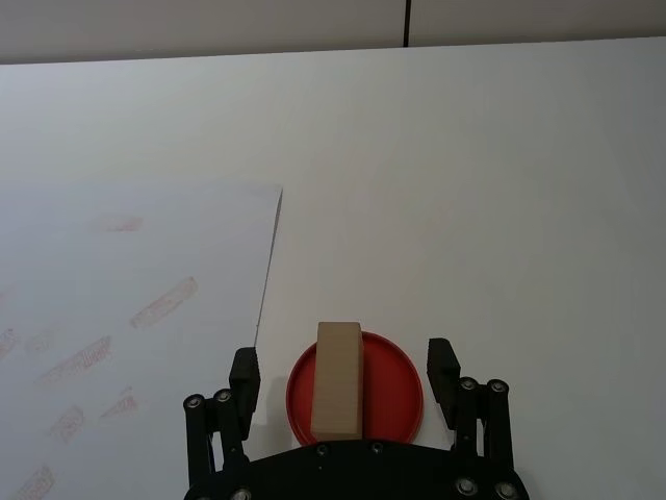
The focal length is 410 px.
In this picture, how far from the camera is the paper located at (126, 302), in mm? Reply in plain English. Measured from the camera, the paper located at (126, 302) is 245 mm away.
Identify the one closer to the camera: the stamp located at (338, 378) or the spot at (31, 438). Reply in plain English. Looking at the stamp located at (338, 378) and the spot at (31, 438), what sits nearer the lens is the stamp located at (338, 378).
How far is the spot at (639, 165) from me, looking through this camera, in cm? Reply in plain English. Measured from the camera, the spot at (639, 165) is 28 cm away.
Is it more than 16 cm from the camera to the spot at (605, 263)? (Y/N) Y
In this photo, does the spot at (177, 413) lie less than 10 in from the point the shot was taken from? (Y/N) Y
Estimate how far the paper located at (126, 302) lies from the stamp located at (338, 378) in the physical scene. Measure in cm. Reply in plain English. Straight-line distance, the stamp located at (338, 378) to the paper located at (126, 302): 15 cm.
